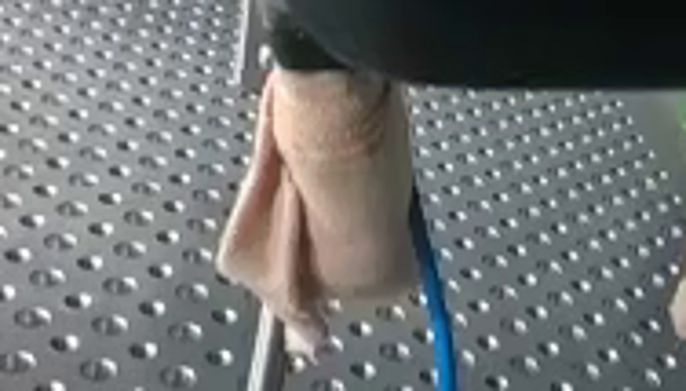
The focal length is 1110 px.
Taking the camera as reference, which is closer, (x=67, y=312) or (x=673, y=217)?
(x=67, y=312)

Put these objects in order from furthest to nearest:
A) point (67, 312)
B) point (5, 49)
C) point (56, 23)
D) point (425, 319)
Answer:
1. point (56, 23)
2. point (5, 49)
3. point (425, 319)
4. point (67, 312)

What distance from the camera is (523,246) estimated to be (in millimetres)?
398

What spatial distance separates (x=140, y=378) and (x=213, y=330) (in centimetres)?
3.0

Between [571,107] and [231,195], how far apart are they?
202 mm

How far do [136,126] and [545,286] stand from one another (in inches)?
6.61

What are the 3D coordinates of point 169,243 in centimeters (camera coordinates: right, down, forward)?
(-5.4, 1.5, 36.2)

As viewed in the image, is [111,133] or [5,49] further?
[5,49]

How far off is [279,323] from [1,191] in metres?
0.16

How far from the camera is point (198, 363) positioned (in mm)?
310

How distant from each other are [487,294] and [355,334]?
52 mm

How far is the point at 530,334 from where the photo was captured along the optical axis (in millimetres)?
346

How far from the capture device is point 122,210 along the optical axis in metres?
0.38

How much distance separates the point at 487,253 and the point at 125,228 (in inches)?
4.77

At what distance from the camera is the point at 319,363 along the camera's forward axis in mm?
318

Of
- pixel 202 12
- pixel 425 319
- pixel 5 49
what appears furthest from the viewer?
pixel 202 12

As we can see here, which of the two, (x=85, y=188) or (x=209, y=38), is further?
(x=209, y=38)

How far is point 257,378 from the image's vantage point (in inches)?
9.94

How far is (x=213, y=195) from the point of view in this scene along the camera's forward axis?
1.295 feet

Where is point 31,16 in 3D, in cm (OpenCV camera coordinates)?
(-13.4, -7.8, 50.7)

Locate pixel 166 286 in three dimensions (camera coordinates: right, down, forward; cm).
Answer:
(-5.2, 2.7, 34.1)

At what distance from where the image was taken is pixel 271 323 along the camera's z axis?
24.5 centimetres

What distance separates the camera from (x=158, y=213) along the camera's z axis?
0.38m
